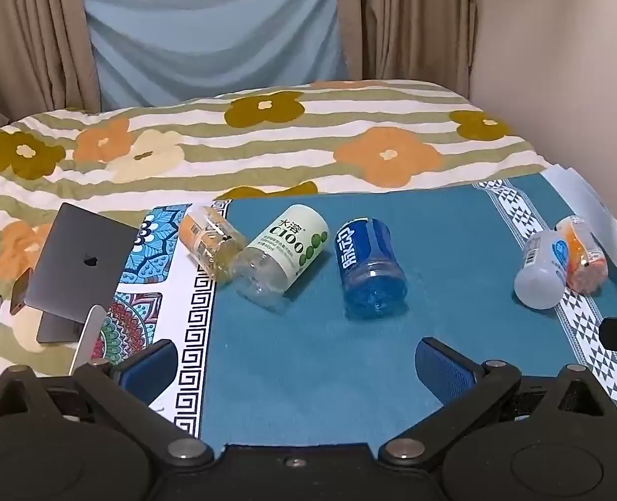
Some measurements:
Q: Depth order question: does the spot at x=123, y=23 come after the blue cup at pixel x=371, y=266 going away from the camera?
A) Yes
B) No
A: A)
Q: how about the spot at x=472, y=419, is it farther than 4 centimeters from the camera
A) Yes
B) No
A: A)
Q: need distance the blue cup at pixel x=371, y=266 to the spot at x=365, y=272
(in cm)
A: 0.8 centimeters.
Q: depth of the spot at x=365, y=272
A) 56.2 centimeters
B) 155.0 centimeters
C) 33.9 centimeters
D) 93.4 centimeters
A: C)
